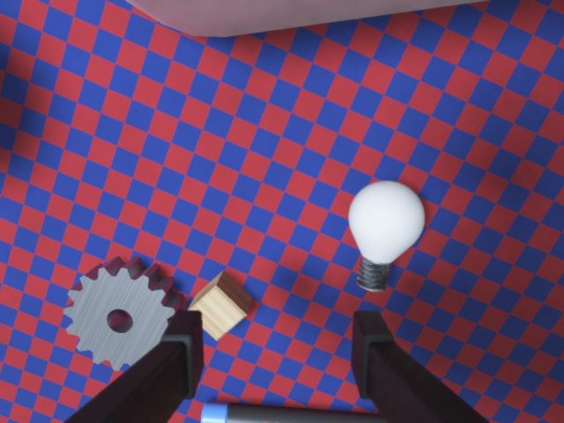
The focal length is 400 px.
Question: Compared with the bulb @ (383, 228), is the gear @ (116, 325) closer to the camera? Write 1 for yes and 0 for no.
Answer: 0

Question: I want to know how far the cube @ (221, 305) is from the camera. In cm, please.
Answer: ~18.3cm

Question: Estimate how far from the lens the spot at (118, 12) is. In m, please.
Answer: ~0.174m

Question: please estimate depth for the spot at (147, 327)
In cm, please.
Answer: ~19.3cm

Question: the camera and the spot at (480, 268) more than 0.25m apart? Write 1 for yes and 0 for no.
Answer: 0

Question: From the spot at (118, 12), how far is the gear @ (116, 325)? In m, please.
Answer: ~0.145m

